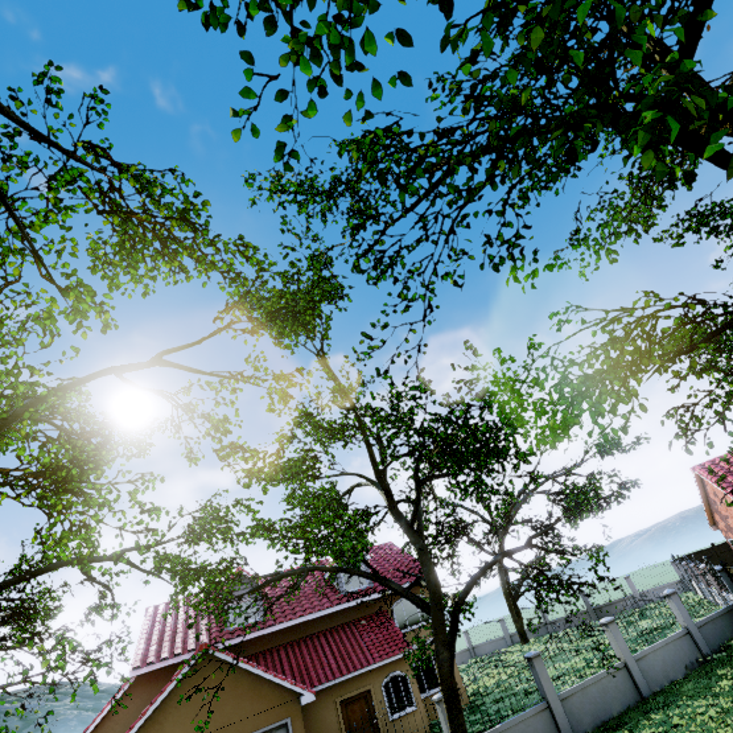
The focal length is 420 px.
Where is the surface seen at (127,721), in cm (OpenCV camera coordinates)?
(-1015, 1520, 1818)

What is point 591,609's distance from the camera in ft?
110

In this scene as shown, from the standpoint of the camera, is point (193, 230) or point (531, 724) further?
point (531, 724)

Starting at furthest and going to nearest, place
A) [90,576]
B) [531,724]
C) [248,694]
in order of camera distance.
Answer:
1. [248,694]
2. [531,724]
3. [90,576]

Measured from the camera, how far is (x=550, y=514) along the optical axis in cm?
1474

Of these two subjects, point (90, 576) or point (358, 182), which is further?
point (90, 576)

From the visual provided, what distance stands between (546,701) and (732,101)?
1693cm

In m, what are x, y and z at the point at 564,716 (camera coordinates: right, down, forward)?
(6.45, 11.37, 13.12)

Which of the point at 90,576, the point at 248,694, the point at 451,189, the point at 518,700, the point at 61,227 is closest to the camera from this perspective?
the point at 451,189

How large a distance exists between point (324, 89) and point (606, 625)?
63.5 ft

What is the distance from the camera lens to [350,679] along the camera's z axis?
19.1 meters

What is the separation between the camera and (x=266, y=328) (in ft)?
41.0

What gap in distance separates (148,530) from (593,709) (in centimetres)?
1543

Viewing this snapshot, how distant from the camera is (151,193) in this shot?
8.50m

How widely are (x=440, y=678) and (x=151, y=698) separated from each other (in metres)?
15.4

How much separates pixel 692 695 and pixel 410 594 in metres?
9.92

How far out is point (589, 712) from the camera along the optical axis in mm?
13468

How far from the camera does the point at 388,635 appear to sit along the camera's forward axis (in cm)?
2117

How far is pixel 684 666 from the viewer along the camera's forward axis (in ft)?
49.6

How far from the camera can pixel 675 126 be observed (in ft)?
7.31

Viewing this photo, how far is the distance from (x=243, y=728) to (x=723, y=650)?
18241mm

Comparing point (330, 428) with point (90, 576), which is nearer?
point (90, 576)

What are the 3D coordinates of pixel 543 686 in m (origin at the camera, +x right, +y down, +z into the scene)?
(5.91, 10.64, 13.51)
